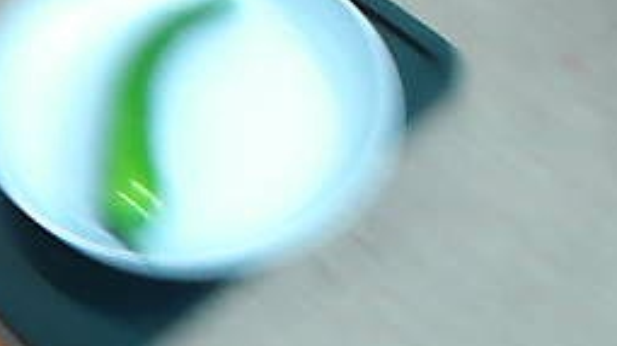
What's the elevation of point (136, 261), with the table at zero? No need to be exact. About 2 centimeters
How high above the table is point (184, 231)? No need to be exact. About 0 centimeters
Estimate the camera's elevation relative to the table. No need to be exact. About 44 centimeters
